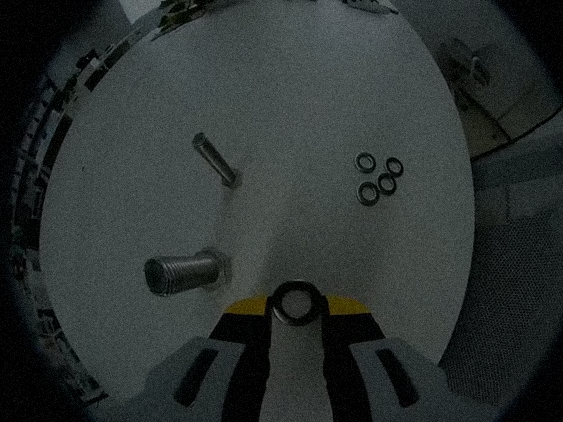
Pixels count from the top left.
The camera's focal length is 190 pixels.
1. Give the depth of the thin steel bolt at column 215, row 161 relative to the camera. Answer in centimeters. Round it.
Depth: 10 centimeters.
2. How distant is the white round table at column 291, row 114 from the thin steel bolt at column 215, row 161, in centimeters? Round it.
Best guess: 9 centimeters.
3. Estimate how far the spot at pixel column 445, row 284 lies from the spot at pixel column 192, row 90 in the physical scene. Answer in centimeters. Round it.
My estimate is 35 centimeters.
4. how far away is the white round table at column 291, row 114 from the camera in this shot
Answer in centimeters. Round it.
The depth is 15 centimeters.
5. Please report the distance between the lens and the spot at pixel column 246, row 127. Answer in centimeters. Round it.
Roughly 15 centimeters.
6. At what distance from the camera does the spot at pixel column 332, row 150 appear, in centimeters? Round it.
Roughly 15 centimeters from the viewpoint.
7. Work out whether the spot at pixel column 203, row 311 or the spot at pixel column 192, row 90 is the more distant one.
The spot at pixel column 192, row 90 is further.
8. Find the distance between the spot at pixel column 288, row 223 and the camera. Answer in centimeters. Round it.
13 centimeters from the camera.
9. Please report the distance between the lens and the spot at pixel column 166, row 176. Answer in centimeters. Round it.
Approximately 14 centimeters.
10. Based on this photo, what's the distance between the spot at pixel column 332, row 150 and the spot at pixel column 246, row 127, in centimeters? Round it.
Estimated: 8 centimeters.
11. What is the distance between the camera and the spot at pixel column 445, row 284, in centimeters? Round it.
It's roughly 12 centimeters from the lens.
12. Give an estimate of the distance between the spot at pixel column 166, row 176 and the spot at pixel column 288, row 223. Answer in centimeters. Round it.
~13 centimeters
